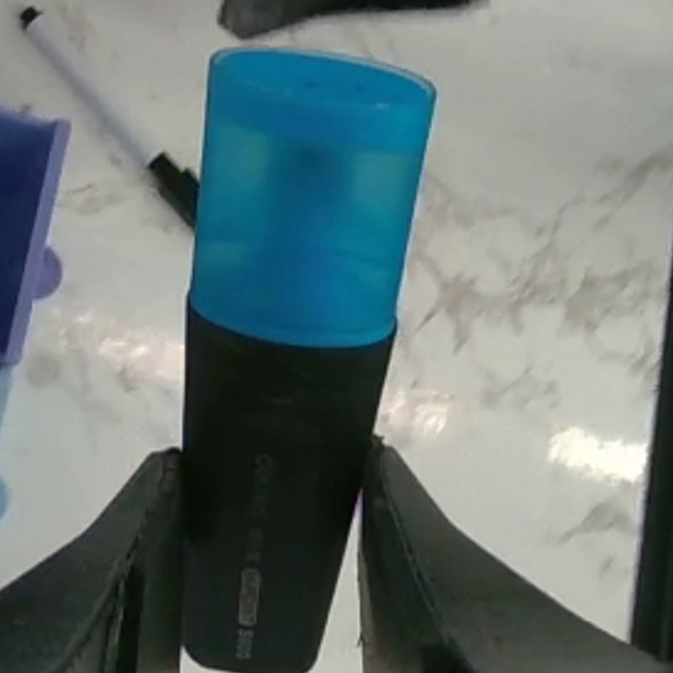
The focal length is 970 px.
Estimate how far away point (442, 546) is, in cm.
10.2
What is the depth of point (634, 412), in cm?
45.2
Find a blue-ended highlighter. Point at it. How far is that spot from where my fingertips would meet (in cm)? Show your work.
Where the fingertips would meet: at (271, 470), depth ~ 14.9 cm
Blue-ended highlighter: at (314, 136), depth ~ 10.7 cm
Forward = object depth - fingertip depth = 10.7 - 14.9 = -4.2 cm
Right of the fingertips ~ 0.5 cm
Down from the fingertips ~ -4.2 cm
Distance = sqrt(forward**2 + right**2 + down**2) = sqrt((-4.2)**2 + 0.5**2 + (-4.2)**2) = 6.0 cm
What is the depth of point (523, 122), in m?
0.446
